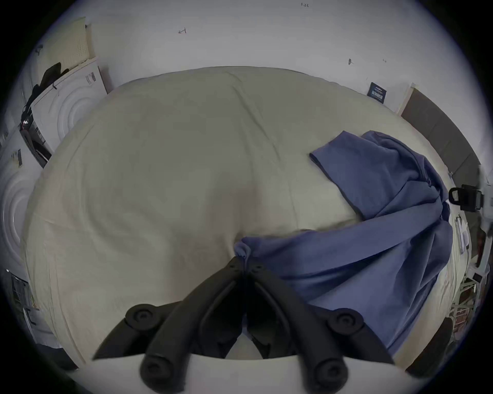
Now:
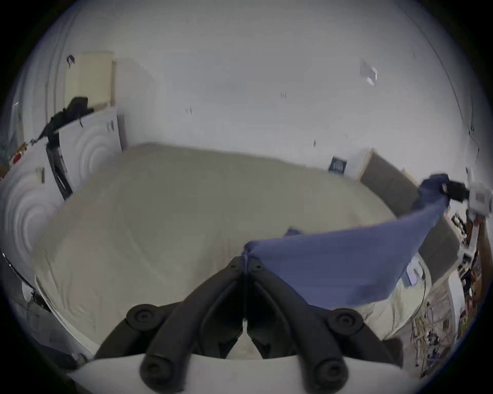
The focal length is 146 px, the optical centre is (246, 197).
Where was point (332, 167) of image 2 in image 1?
[370, 93]
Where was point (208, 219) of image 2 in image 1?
[208, 115]
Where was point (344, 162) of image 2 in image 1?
[384, 91]
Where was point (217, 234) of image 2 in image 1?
[226, 135]
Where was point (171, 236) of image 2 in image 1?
[130, 156]
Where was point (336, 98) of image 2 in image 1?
out of view
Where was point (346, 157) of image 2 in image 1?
[385, 87]
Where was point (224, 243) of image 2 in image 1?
[244, 150]
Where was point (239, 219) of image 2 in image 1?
[271, 113]
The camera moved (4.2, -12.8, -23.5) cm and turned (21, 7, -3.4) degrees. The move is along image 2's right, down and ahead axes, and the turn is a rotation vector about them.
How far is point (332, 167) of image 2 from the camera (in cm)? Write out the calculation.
Match in image 1: (370, 93)
Lens distortion: too large to triangulate
Depth by eye ≈ 114.1 cm
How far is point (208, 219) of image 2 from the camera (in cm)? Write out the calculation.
Match in image 1: (208, 115)
Lens distortion: too large to triangulate
Depth by eye ≈ 47.1 cm
